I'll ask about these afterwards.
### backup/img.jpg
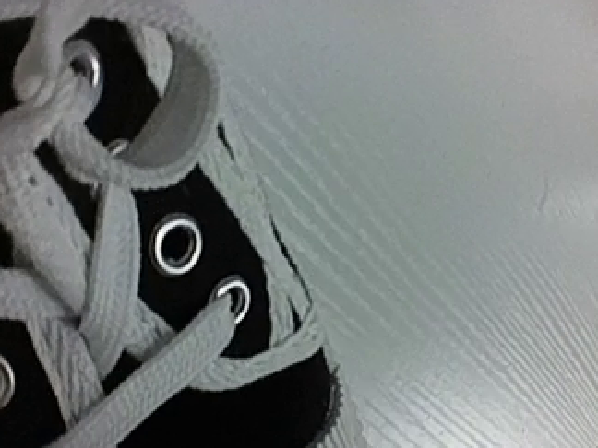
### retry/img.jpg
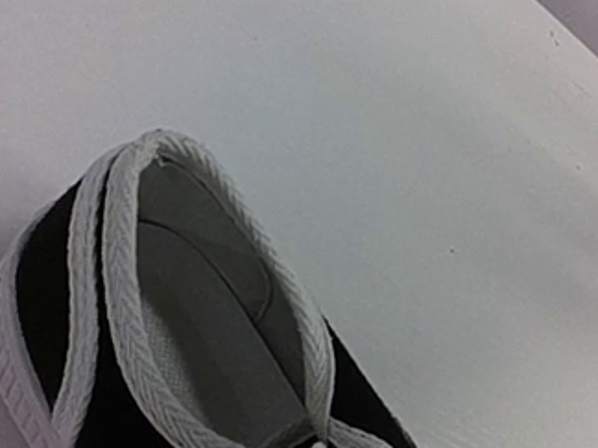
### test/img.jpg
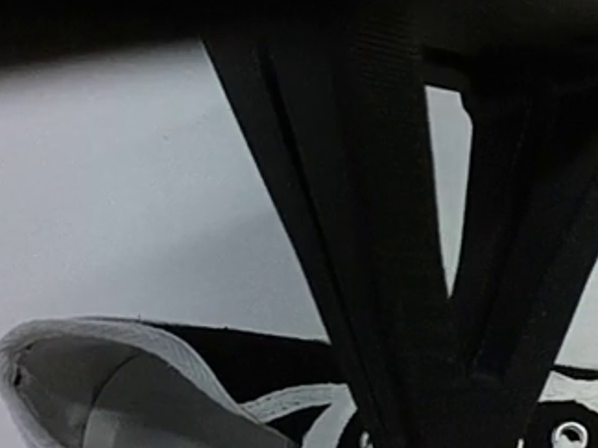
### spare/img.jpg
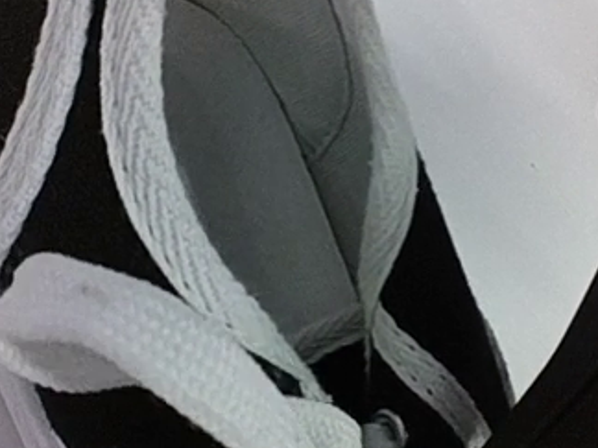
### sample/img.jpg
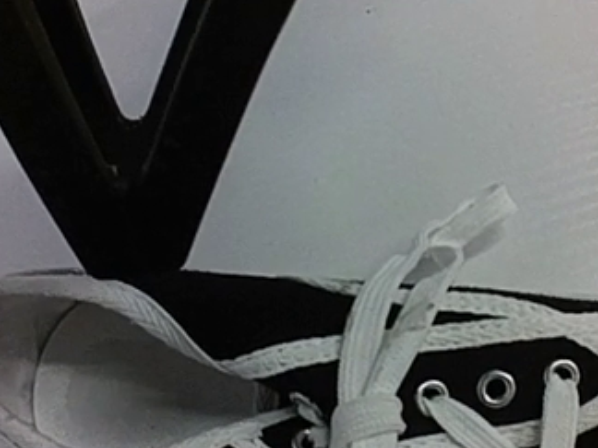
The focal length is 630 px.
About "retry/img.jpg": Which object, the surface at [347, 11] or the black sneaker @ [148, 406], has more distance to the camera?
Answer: surface at [347, 11]
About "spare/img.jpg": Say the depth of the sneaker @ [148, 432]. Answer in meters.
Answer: 0.078
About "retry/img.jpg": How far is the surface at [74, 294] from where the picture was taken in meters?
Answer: 0.129
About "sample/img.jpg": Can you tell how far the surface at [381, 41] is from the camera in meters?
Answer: 0.245
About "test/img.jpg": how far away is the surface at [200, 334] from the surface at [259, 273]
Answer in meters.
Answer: 0.095
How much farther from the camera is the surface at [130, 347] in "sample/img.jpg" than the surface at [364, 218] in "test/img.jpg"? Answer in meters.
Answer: 0.119
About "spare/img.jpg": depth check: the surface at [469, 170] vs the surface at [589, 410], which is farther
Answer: surface at [469, 170]
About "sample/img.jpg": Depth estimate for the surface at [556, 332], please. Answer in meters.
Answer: 0.134
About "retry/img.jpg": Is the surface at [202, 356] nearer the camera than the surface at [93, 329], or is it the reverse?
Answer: surface at [93, 329]
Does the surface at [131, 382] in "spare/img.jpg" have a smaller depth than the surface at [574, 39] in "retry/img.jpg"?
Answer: Yes
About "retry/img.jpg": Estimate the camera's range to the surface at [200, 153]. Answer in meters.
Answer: 0.140
